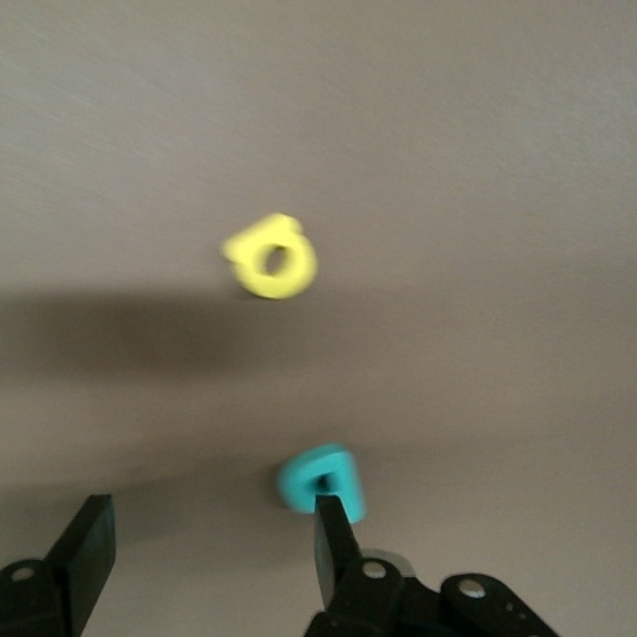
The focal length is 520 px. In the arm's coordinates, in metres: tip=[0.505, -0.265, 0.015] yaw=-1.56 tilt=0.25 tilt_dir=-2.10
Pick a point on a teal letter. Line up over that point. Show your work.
Teal letter: pixel (320, 477)
Spot straight below the gripper: (201, 476)
Gap right in the picture: about 0.045 m
Gap up in the picture: about -0.004 m
Picture right, in the arm's axes = (cos(yaw), sin(yaw)) = (cos(-1.56), sin(-1.56)) = (0.011, -1.000)
Picture up, in the arm's axes = (-sin(yaw), cos(yaw)) = (1.000, 0.011)
Move = gap right * picture right + gap up * picture up = 0.045 * (0.011, -1.000) + (-0.004) * (1.000, 0.011) = (-0.004, -0.045) m
New position = tip + move = (0.505, -0.265) + (-0.004, -0.045) = (0.501, -0.310) m
Distance to move = sqrt((-0.004)^2 + (-0.045)^2) = 0.045 m
Lined up already (within 0.02 m)? 0.045 >= 0.02, so no
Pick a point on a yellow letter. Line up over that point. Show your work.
Yellow letter: pixel (272, 259)
Spot straight below the gripper: (201, 476)
Gap right in the picture: about 0.029 m
Gap up in the picture: about 0.079 m
Picture right, in the arm's axes = (cos(yaw), sin(yaw)) = (cos(-1.56), sin(-1.56)) = (0.011, -1.000)
Picture up, in the arm's axes = (-sin(yaw), cos(yaw)) = (1.000, 0.011)
Move = gap right * picture right + gap up * picture up = 0.029 * (0.011, -1.000) + 0.079 * (1.000, 0.011) = (0.079, -0.028) m
New position = tip + move = (0.505, -0.265) + (0.079, -0.028) = (0.584, -0.293) m
Distance to move = sqrt(0.079^2 + (-0.028)^2) = 0.084 m
Lined up already (within 0.02 m)? 0.084 >= 0.02, so no
